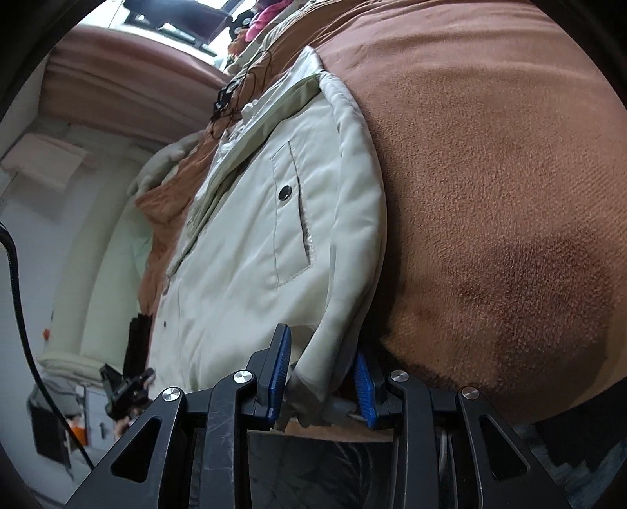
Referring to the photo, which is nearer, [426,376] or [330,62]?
[426,376]

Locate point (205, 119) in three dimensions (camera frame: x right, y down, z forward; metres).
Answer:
(-0.823, -1.111, 1.394)

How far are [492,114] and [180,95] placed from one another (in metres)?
1.896

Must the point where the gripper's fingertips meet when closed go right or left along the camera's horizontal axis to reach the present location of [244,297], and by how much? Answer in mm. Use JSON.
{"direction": "left", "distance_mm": 50}

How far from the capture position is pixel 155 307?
2.600 ft

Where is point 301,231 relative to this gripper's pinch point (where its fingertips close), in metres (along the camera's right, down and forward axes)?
(-0.010, -0.058, 0.008)

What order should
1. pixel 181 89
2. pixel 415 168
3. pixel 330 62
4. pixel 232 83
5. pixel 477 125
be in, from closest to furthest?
pixel 477 125 < pixel 415 168 < pixel 330 62 < pixel 232 83 < pixel 181 89

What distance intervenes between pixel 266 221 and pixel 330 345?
0.114 meters

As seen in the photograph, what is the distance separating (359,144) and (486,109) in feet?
0.224

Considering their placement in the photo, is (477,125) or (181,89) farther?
(181,89)

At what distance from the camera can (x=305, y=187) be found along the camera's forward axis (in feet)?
0.499

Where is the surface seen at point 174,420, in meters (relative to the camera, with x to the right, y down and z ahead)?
(-0.042, 0.044, 0.052)

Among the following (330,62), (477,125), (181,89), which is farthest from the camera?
(181,89)

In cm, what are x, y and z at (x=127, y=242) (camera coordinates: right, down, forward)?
(-122.9, -18.2, 121.7)

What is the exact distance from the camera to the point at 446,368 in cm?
7.5

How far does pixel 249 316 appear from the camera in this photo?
0.468ft

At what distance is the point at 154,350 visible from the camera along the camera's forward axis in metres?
0.439

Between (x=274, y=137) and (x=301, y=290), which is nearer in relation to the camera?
(x=301, y=290)

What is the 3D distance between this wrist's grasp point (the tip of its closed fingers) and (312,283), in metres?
0.034

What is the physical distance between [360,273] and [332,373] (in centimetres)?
4.2

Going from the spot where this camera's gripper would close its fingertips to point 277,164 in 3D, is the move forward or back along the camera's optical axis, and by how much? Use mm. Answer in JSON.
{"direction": "forward", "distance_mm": 74}

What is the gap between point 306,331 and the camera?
0.111 m

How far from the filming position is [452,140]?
0.084 meters

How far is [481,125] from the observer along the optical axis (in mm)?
71

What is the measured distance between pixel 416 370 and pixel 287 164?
17.6cm

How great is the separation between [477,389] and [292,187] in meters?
0.160

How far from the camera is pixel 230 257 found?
20.6 centimetres
